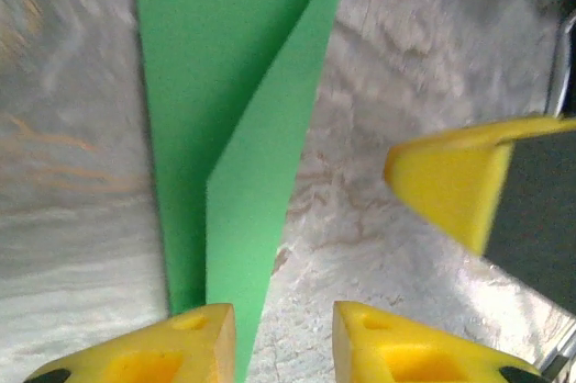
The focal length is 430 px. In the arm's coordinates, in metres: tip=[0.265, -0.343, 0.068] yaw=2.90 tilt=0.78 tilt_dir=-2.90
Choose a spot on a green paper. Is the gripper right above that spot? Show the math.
Green paper: at (234, 29)
Going straight down, the gripper lands at: (169, 263)
Error right in the picture ≈ 0.024 m
Error up in the picture ≈ 0.073 m
Picture right, in the arm's axes = (cos(yaw), sin(yaw)) = (cos(2.90), sin(2.90)) = (-0.971, 0.239)
Picture up, in the arm's axes = (-sin(yaw), cos(yaw)) = (-0.239, -0.971)
Move = error right · picture right + error up · picture up = 0.024 · (-0.971, 0.239) + 0.073 · (-0.239, -0.971) = (-0.041, -0.065) m
Goal = tip + move = (0.265, -0.343) + (-0.041, -0.065) = (0.224, -0.408) m
Length of the move = √((-0.041)² + (-0.065)²) = 0.077 m
Lined up (within 0.02 m)? 0.077 ≥ 0.02, so no
